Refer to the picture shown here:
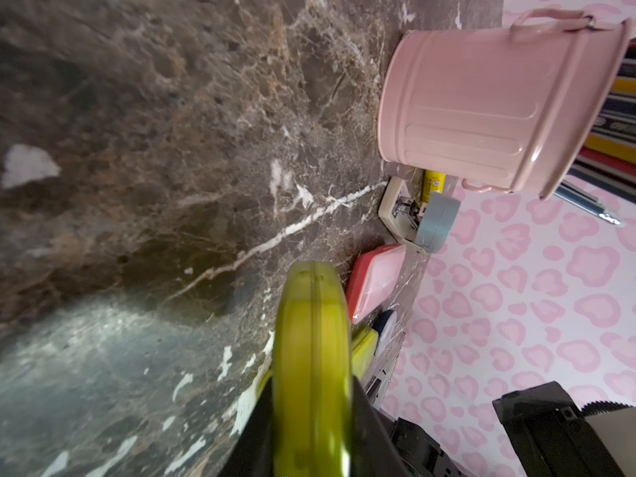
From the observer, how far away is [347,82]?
0.502ft

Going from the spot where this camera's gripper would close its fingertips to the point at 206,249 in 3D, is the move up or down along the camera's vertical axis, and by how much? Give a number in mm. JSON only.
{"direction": "up", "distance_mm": 46}

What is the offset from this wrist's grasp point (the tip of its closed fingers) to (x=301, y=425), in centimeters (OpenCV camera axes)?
(-0.2, -0.9, -3.3)

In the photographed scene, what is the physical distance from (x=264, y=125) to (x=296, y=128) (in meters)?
0.021

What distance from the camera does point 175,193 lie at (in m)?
0.091

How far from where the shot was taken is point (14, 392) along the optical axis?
0.072m

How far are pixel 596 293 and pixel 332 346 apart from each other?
2.725ft

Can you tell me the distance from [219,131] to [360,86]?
106mm

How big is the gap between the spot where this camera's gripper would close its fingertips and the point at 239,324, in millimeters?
63

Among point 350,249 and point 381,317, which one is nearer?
point 350,249

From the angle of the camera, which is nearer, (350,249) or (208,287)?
(208,287)

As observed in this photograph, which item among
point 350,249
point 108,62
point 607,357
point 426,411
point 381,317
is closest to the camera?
point 108,62

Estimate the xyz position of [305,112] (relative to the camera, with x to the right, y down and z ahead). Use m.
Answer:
(-0.007, -0.059, 0.132)

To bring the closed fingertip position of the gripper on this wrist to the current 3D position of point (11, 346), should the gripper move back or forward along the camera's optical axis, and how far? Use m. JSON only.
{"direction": "back", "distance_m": 0.027}

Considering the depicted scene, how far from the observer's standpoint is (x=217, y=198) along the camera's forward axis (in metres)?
0.106

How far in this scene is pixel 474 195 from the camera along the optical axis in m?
0.710

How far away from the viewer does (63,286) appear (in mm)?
73

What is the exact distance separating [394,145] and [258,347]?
6.53 inches

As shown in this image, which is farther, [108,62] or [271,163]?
[271,163]

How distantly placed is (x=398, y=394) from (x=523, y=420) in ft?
2.263

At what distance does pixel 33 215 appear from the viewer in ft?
0.209

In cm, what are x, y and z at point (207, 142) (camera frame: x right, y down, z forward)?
(-4.0, -3.2, 9.5)

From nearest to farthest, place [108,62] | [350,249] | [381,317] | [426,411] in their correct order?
[108,62]
[350,249]
[381,317]
[426,411]

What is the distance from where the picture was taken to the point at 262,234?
135mm

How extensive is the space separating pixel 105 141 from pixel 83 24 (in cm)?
2.4

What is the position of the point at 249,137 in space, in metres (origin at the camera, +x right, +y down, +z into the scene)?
(-0.028, -0.039, 0.109)

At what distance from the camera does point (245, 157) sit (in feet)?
0.362
